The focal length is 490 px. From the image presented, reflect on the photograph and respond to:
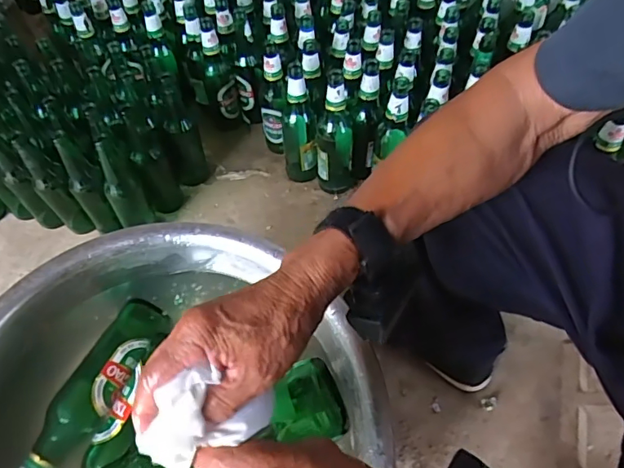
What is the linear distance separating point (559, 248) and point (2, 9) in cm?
140.8

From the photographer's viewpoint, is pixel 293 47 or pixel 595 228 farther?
pixel 293 47

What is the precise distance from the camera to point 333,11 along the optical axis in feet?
3.576

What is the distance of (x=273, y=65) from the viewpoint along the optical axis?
3.101 feet

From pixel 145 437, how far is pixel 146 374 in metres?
0.040

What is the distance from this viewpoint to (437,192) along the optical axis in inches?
14.40

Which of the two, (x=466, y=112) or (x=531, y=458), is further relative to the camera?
(x=531, y=458)

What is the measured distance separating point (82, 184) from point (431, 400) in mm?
692

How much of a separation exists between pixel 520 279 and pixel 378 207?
203 mm

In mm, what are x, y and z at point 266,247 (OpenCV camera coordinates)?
(-54, 16, 574)

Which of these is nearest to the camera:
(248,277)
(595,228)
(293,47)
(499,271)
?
(595,228)

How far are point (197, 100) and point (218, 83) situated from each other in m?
0.086

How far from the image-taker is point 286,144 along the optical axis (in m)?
1.028

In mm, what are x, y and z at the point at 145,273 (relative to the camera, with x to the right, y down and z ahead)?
(-211, 50, 608)

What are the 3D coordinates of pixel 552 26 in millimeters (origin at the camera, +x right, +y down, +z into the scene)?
(500, -434, 1067)

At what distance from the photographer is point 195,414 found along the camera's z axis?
0.302 metres

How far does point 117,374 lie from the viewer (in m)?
0.543

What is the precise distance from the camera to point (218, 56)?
1.039 metres

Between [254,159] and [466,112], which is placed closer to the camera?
[466,112]

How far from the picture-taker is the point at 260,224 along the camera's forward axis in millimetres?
1006

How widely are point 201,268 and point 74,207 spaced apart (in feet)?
1.588

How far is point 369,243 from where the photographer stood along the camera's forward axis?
13.61 inches

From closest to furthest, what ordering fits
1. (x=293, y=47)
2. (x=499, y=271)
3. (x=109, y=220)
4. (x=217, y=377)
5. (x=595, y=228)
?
(x=217, y=377) < (x=595, y=228) < (x=499, y=271) < (x=109, y=220) < (x=293, y=47)
